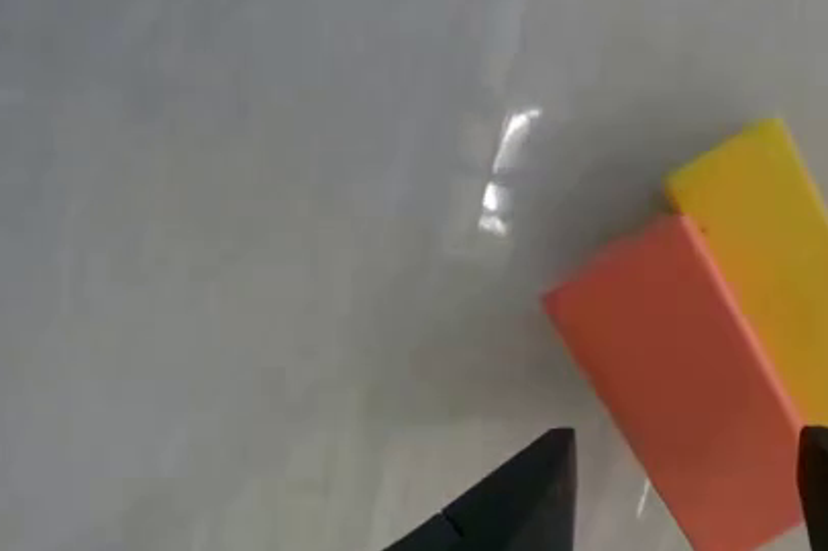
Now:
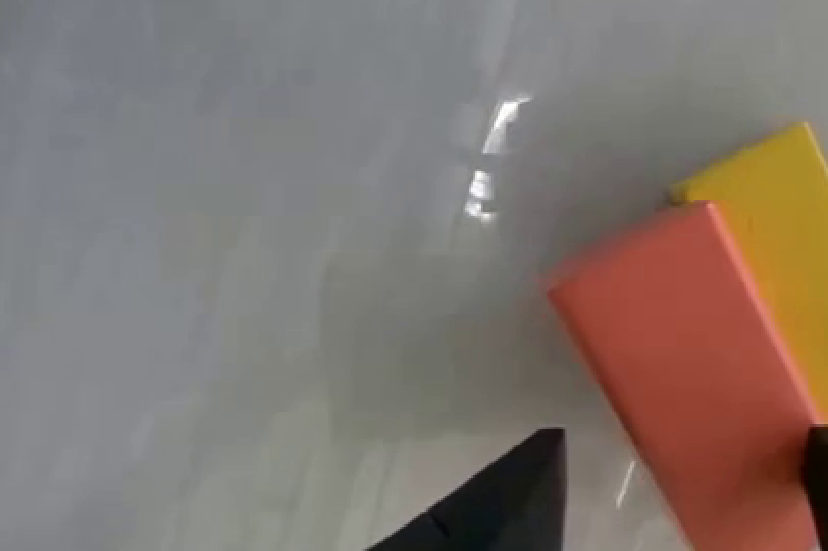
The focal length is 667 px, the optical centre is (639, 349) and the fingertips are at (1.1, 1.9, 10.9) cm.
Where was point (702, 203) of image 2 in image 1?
[679, 215]
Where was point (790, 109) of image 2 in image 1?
[765, 109]
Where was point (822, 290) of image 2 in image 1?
[802, 281]
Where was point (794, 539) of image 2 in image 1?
[776, 517]
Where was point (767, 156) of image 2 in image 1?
[739, 153]
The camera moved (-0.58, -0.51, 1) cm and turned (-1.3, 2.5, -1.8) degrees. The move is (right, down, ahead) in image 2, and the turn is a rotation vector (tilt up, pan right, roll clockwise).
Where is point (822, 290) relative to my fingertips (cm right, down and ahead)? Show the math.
In image 1: (802, 281)
Lens distortion: small
With the camera's turn undone = (802, 281) rotated by (1.3, -2.5, 1.8) degrees = (774, 271)
Disparity in x = 774 - 822 = -48 px
Pixels from centre = 774 - 639 = 135 px
Depth = (focal length * move right - pixels from centre * move ahead) / disparity = (667 * (-0.58) - 135 * 1) / (-48) = (-386.86 - 135) / (-48) = -521.86 / (-48) = 10.9 cm
Right of the camera = (x - centre x) * depth / focal length = (822 - 639) * 10.9 / 667 = 3.0 cm
Down from the camera = (y - centre y) * depth / focal length = (290 - 349) * 10.9 / 667 = -1.0 cm
Offset = (right, down, depth) - fingertips = (3.0, -1.0, 10.9) - (1.1, 1.9, 10.9) = (1.9, -2.9, 0.0) cm
If I closed now, would that point be between the fingertips? no
